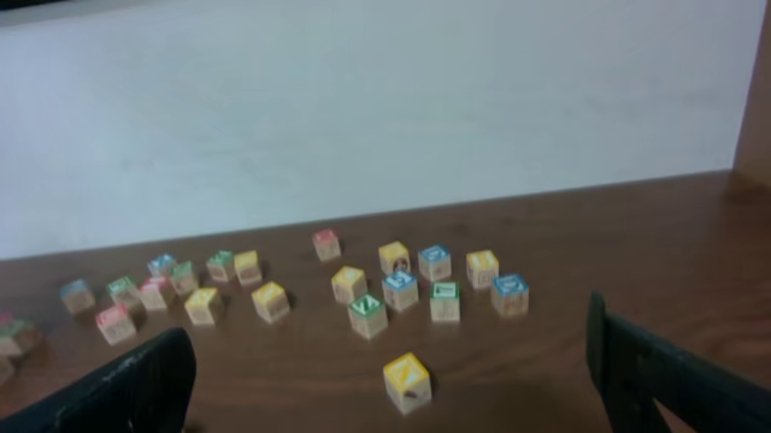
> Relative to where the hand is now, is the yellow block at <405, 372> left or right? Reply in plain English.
The lateral correction needed for the yellow block at <405, 372> is to the right.
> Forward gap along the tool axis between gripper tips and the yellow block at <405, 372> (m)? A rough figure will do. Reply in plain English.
Counting only the direction the gripper points, the yellow block at <405, 372> is ahead of the jaw tips by 0.18 metres.
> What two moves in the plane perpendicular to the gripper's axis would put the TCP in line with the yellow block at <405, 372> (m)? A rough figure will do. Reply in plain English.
The in-plane displacement from the gripper axis to the yellow block at <405, 372> amounts to 0.02 metres right and 0.19 metres down.
